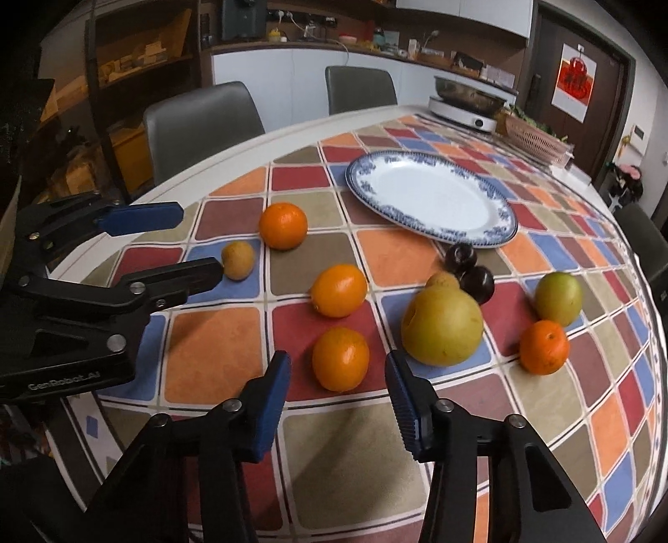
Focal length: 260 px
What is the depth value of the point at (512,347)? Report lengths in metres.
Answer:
The camera is 0.160 metres from the point at (512,347).
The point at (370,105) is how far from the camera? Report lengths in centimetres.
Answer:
81.1 centimetres from the camera.
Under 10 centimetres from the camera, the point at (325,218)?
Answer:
No
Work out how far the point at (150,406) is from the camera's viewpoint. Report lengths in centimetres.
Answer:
Roughly 11.8 centimetres from the viewpoint.
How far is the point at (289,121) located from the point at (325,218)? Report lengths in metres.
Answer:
Approximately 1.057 metres.
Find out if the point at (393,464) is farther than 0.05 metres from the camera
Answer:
Yes
